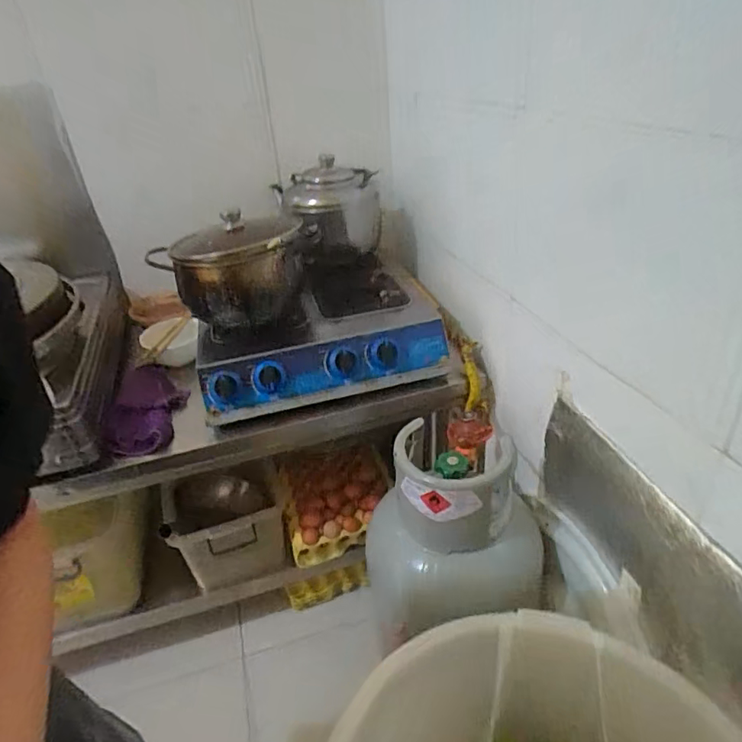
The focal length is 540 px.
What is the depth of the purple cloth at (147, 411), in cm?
104.9
